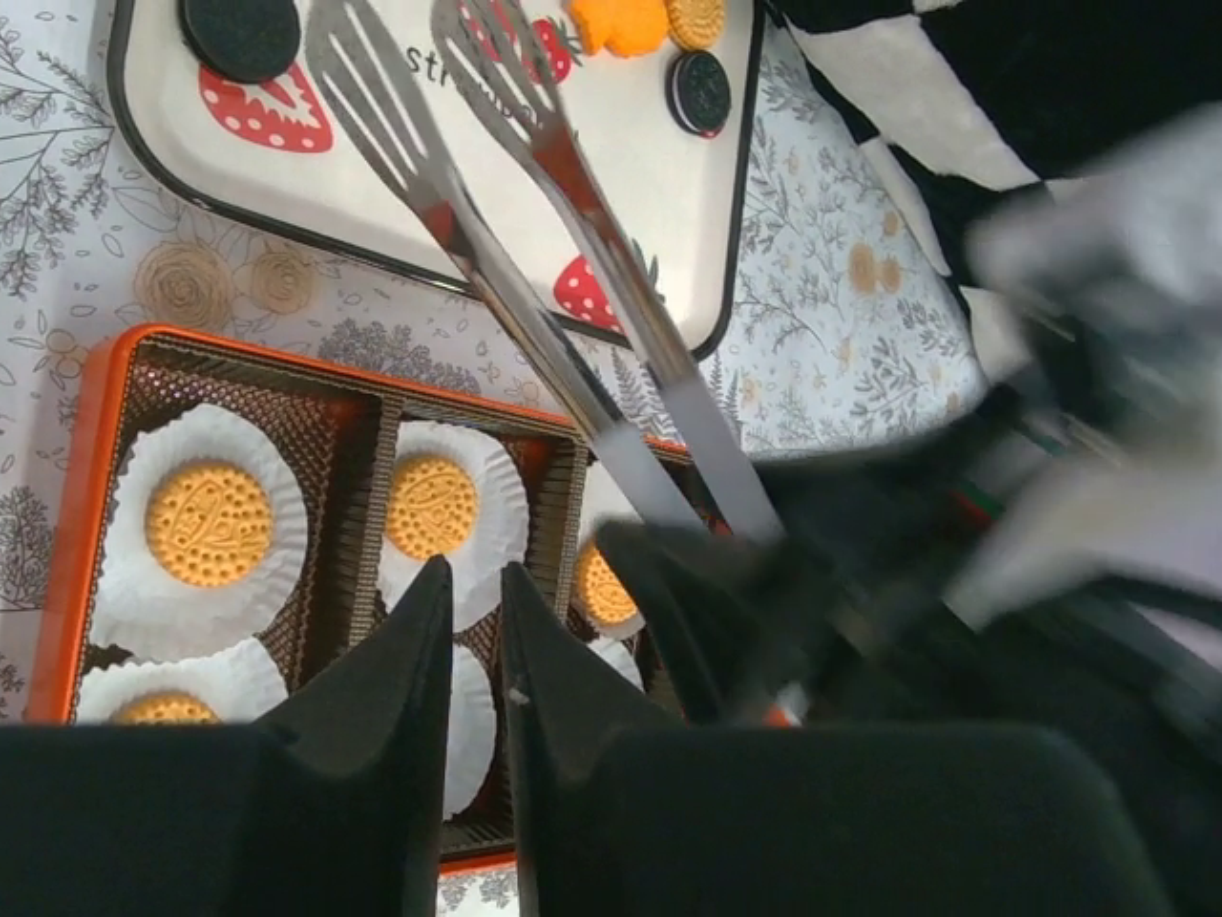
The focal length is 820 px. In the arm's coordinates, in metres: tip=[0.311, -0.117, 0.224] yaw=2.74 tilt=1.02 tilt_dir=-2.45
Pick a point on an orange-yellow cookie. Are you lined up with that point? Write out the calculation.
Orange-yellow cookie: at (209, 520)
Going straight down, the gripper lands at: (171, 511)
Gap right in the picture ≈ 0.015 m
Gap up in the picture ≈ -0.004 m
Picture right, in the arm's axes = (cos(yaw), sin(yaw)) = (cos(2.74), sin(2.74)) = (-0.920, 0.391)
Picture up, in the arm's axes = (-sin(yaw), cos(yaw)) = (-0.391, -0.920)
Move = gap right × picture right + gap up × picture up = 0.015 × (-0.920, 0.391) + (-0.004) × (-0.391, -0.920) = (-0.012, 0.010) m
Goal = tip + move = (0.311, -0.117) + (-0.012, 0.010) = (0.299, -0.107) m
Length of the move = √((-0.012)² + 0.010²) = 0.016 m
Lined up (within 0.02 m)? 0.016 < 0.02, so yes
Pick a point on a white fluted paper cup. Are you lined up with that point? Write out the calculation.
White fluted paper cup: at (168, 619)
Going straight down, the gripper lands at: (171, 511)
Gap right in the picture ≈ -0.001 m
Gap up in the picture ≈ -0.041 m
Picture right, in the arm's axes = (cos(yaw), sin(yaw)) = (cos(2.74), sin(2.74)) = (-0.920, 0.391)
Picture up, in the arm's axes = (-sin(yaw), cos(yaw)) = (-0.391, -0.920)
Move = gap right × picture right + gap up × picture up = -0.001 × (-0.920, 0.391) + (-0.041) × (-0.391, -0.920) = (0.017, 0.037) m
Goal = tip + move = (0.311, -0.117) + (0.017, 0.037) = (0.328, -0.080) m
Length of the move = √(0.017² + 0.037²) = 0.041 m
Lined up (within 0.02 m)? 0.041 ≥ 0.02, so no
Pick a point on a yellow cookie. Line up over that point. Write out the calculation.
Yellow cookie: at (174, 702)
Going straight down, the gripper lands at: (171, 511)
Gap right in the picture ≈ 0.002 m
Gap up in the picture ≈ -0.074 m
Picture right, in the arm's axes = (cos(yaw), sin(yaw)) = (cos(2.74), sin(2.74)) = (-0.920, 0.391)
Picture up, in the arm's axes = (-sin(yaw), cos(yaw)) = (-0.391, -0.920)
Move = gap right × picture right + gap up × picture up = 0.002 × (-0.920, 0.391) + (-0.074) × (-0.391, -0.920) = (0.027, 0.069) m
Goal = tip + move = (0.311, -0.117) + (0.027, 0.069) = (0.338, -0.048) m
Length of the move = √(0.027² + 0.069²) = 0.074 m
Lined up already (within 0.02 m)? 0.074 ≥ 0.02, so no
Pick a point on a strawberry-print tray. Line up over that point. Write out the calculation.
Strawberry-print tray: at (241, 144)
Going straight down, the gripper lands at: (171, 511)
Gap right in the picture ≈ 0.030 m
Gap up in the picture ≈ 0.149 m
Picture right, in the arm's axes = (cos(yaw), sin(yaw)) = (cos(2.74), sin(2.74)) = (-0.920, 0.391)
Picture up, in the arm's axes = (-sin(yaw), cos(yaw)) = (-0.391, -0.920)
Move = gap right × picture right + gap up × picture up = 0.030 × (-0.920, 0.391) + 0.149 × (-0.391, -0.920) = (-0.086, -0.125) m
Goal = tip + move = (0.311, -0.117) + (-0.086, -0.125) = (0.225, -0.242) m
Length of the move = √((-0.086)² + (-0.125)²) = 0.152 m
Lined up already (within 0.02 m)? 0.152 ≥ 0.02, so no
